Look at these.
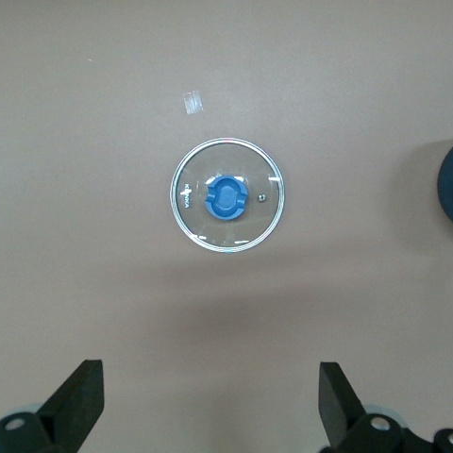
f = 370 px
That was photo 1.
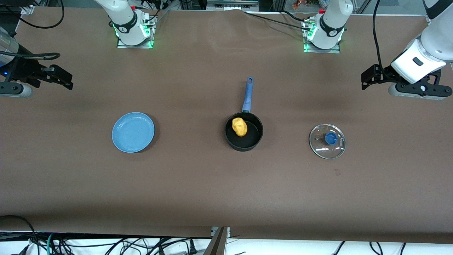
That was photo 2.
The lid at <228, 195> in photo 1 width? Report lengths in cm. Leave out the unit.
16.9

